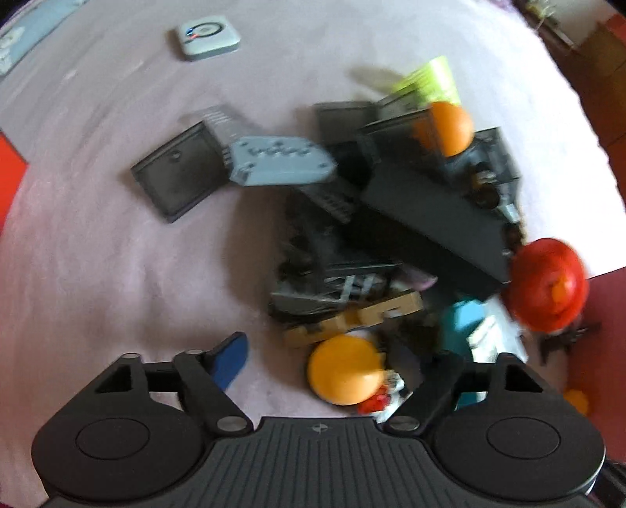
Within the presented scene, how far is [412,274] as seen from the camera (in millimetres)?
168

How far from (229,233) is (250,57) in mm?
199

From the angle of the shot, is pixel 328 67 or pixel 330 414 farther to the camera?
pixel 328 67

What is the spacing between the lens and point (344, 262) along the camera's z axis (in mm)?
155

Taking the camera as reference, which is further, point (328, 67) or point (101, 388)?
point (328, 67)

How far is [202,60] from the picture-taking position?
22.2 centimetres

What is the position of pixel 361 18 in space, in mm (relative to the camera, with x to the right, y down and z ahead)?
(60, -360, 303)

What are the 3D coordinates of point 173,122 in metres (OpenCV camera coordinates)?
(-0.118, -0.118, 0.195)

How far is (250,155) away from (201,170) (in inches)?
1.75

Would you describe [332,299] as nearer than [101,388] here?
No

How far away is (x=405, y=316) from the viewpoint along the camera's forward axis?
6.96 inches

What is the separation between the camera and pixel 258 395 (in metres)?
0.158

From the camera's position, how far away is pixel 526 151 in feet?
0.947

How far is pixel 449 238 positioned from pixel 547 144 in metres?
0.373

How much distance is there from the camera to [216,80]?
0.216 m

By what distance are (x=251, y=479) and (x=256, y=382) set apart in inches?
4.82

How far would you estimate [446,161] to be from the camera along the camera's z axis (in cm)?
17.3

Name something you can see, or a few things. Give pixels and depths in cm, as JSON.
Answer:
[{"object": "orange ball", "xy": [346, 371], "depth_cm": 14.7}]
